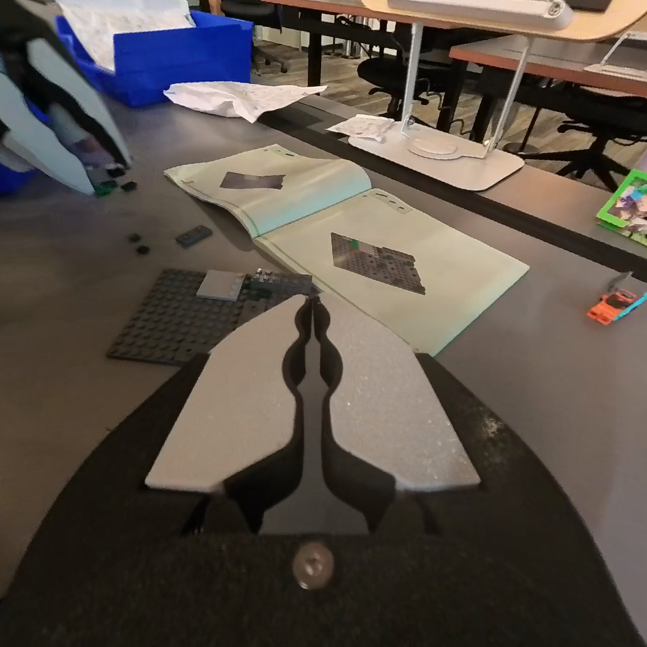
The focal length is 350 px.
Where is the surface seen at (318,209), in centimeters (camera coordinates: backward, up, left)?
(-38.2, 12.6, 0.6)

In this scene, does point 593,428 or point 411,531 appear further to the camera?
point 593,428

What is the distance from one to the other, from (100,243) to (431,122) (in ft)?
10.499

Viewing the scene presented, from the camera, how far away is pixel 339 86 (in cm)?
358.8

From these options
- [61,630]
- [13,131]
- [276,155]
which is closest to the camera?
[61,630]

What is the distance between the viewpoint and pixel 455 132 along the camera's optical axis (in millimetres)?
2776

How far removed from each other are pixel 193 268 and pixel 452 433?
282 millimetres

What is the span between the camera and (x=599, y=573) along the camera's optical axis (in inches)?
2.12

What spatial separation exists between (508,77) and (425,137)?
1217mm

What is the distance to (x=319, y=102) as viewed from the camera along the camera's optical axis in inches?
26.69

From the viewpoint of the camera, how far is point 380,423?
0.076m

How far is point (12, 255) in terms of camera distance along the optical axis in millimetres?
301

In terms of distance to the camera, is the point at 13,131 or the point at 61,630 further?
the point at 13,131

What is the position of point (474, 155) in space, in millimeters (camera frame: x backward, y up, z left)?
(-510, 244, -218)

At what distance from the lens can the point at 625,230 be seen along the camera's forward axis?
0.384 meters

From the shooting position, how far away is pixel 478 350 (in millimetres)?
261

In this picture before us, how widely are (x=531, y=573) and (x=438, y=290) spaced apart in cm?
26.6

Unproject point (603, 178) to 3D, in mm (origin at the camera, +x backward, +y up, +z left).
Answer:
(-1923, 783, -1510)

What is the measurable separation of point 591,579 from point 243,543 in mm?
52

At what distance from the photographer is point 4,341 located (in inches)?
9.32

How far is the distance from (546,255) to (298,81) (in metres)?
4.163

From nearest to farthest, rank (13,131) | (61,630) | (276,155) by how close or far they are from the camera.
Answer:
(61,630) → (13,131) → (276,155)

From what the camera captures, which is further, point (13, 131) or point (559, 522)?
point (13, 131)
